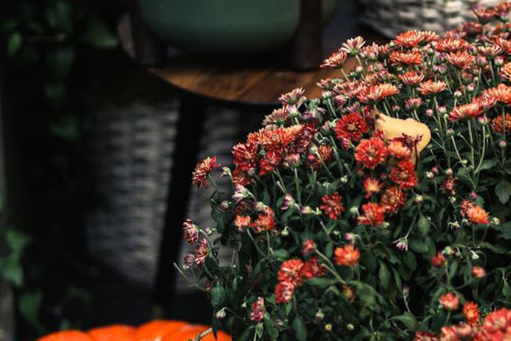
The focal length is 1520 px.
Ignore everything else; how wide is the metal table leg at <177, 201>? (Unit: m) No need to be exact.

approx. 0.03 m

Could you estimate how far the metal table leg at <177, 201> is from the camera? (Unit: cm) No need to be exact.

approx. 191 cm

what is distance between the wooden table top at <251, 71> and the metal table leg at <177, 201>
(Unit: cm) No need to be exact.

approx. 24 cm

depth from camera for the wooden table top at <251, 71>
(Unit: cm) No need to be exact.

approx. 175 cm

